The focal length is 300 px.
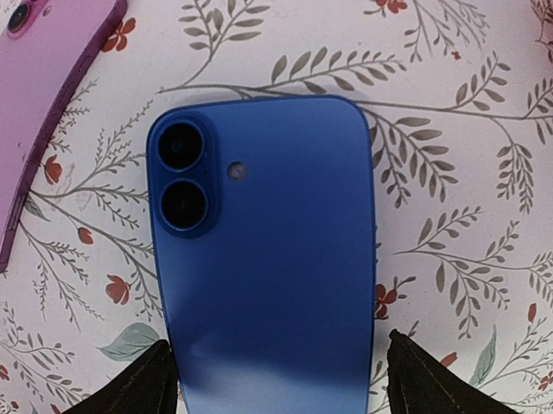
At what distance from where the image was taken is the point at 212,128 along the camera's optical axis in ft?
0.27

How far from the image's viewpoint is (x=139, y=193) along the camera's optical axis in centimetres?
9.5

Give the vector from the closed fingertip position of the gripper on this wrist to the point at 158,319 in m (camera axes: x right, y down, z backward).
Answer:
(-0.046, -0.010, -0.004)

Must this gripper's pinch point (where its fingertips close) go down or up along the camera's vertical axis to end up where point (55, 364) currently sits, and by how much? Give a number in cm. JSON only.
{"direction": "down", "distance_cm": 2.6}

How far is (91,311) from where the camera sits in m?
0.10

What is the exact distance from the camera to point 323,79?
91 mm

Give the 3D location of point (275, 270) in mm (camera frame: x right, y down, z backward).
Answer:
(-1, 19, -85)

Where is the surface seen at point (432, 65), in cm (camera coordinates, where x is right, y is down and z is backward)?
(5.7, -5.1, -9.0)

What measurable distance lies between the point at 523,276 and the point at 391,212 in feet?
0.24

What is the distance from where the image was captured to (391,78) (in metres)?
0.09

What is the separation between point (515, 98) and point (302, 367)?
0.13 metres

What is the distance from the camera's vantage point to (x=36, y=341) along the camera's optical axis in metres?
0.10

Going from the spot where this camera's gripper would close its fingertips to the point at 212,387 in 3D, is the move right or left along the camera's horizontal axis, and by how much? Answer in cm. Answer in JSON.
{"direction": "left", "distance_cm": 2.4}

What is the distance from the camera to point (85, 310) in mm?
98

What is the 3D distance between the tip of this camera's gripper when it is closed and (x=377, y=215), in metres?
0.06

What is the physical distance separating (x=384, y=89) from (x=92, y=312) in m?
0.14

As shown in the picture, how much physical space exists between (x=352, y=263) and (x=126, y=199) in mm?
79

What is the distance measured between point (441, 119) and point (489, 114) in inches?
0.97

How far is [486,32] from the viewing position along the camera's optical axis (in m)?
0.09

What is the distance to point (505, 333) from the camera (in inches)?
3.79

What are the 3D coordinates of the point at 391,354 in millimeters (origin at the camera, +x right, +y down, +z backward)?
(40, 53, -90)

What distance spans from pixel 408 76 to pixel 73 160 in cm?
12.9
